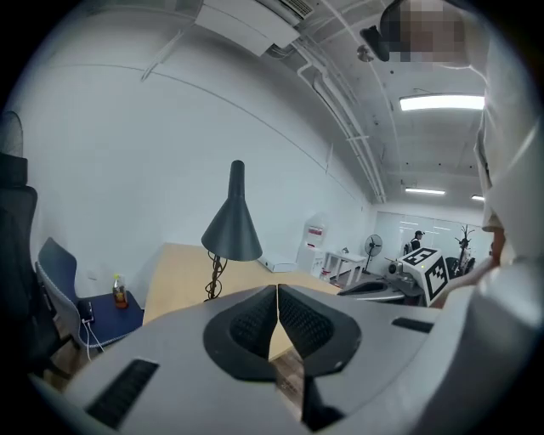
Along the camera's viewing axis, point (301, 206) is 1.74 m out.
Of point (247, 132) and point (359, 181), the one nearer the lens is point (247, 132).
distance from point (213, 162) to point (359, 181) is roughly 3.71 m
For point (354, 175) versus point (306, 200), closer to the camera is point (306, 200).
